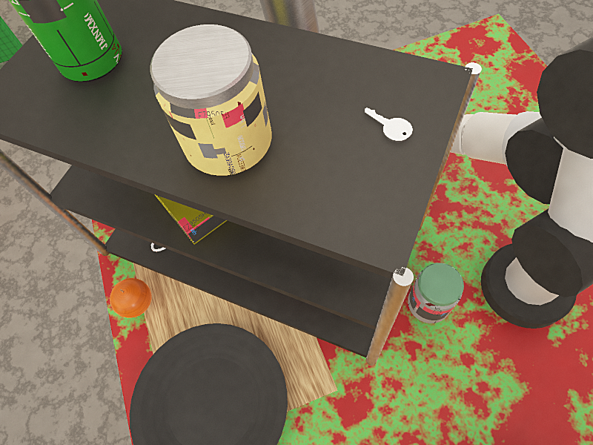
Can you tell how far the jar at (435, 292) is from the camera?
Maybe 24.9 inches.
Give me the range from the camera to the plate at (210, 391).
Around 27.1 inches.
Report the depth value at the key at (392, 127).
About 17.2 inches.
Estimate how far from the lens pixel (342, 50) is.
19.5 inches from the camera.
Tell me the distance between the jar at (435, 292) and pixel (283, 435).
approx 12.0 inches
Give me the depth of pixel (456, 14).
Roughly 81.2 inches.
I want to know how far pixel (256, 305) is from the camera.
Around 29.0 inches.
